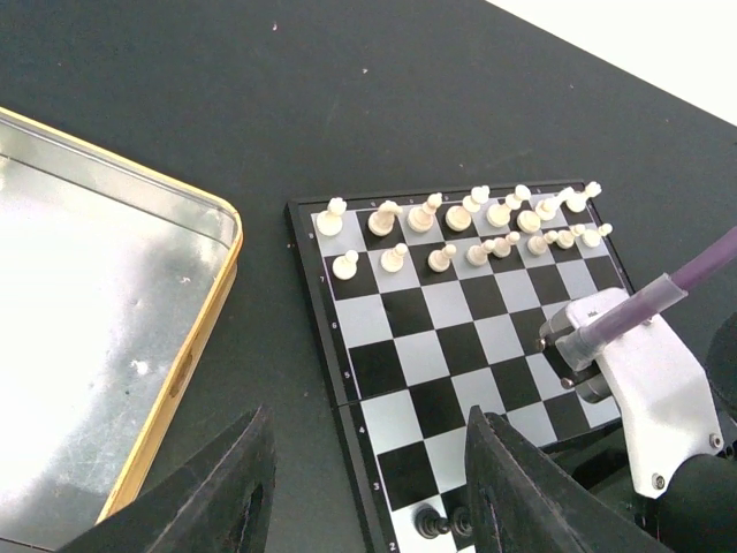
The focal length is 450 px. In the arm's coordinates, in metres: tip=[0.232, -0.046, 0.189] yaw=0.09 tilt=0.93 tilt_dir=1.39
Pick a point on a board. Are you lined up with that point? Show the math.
Board: at (420, 345)
Going straight down, the gripper lands at: (266, 468)
Gap right in the picture ≈ 0.090 m
Gap up in the picture ≈ 0.076 m
Picture right, in the arm's axes = (cos(yaw), sin(yaw)) = (cos(0.09), sin(0.09)) = (0.996, 0.090)
Picture up, in the arm's axes = (-sin(yaw), cos(yaw)) = (-0.090, 0.996)
Move = gap right × picture right + gap up × picture up = 0.090 × (0.996, 0.090) + 0.076 × (-0.090, 0.996) = (0.083, 0.084) m
New position = tip + move = (0.232, -0.046) + (0.083, 0.084) = (0.315, 0.038) m
Length of the move = √(0.083² + 0.084²) = 0.118 m
Lined up (within 0.02 m)? 0.118 ≥ 0.02, so no
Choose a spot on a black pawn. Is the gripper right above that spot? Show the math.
Black pawn: at (431, 524)
Going straight down, the gripper lands at: (266, 468)
Gap right in the picture ≈ 0.091 m
Gap up in the picture ≈ -0.028 m
Picture right, in the arm's axes = (cos(yaw), sin(yaw)) = (cos(0.09), sin(0.09)) = (0.996, 0.090)
Picture up, in the arm's axes = (-sin(yaw), cos(yaw)) = (-0.090, 0.996)
Move = gap right × picture right + gap up × picture up = 0.091 × (0.996, 0.090) + (-0.028) × (-0.090, 0.996) = (0.093, -0.020) m
New position = tip + move = (0.232, -0.046) + (0.093, -0.020) = (0.325, -0.066) m
Length of the move = √(0.093² + (-0.020)²) = 0.095 m
Lined up (within 0.02 m)? 0.095 ≥ 0.02, so no
